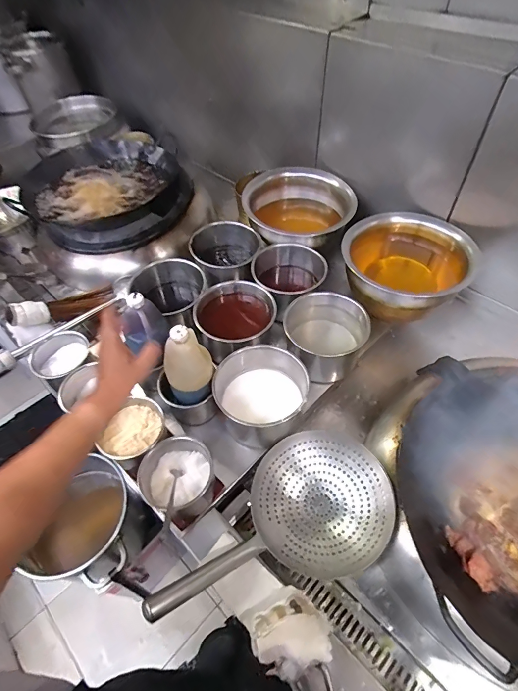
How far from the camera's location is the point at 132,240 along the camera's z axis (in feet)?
3.33

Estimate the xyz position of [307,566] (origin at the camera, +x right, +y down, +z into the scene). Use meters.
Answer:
(0.079, 0.364, 0.616)

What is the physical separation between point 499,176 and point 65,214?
1023mm

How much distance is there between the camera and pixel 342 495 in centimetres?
68.1

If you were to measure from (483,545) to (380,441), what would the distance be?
0.708ft

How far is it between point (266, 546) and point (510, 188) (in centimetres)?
87.7

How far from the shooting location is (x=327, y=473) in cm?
70.2

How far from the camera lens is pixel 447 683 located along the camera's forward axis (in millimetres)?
553

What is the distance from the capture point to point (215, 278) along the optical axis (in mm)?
909

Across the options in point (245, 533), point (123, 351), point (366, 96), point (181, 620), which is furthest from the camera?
point (181, 620)

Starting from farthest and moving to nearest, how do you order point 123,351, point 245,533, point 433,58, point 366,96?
point 366,96, point 433,58, point 245,533, point 123,351

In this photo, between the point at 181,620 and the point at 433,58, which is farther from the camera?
the point at 181,620

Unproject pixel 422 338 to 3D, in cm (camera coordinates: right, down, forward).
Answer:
(39.3, -1.5, 91.1)

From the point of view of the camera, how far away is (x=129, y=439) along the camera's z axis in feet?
2.17

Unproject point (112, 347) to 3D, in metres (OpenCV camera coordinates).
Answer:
(-0.207, 0.003, 0.526)

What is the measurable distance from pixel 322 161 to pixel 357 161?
0.296ft

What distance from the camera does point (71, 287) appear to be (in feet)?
3.45

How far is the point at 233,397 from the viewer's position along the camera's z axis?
74.2cm

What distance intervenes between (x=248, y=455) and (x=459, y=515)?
36.5 cm

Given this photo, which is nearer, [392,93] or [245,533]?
[245,533]

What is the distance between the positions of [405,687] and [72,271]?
111.0 cm

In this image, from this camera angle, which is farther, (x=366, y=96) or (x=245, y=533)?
(x=366, y=96)

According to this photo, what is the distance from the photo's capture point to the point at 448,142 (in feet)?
2.90
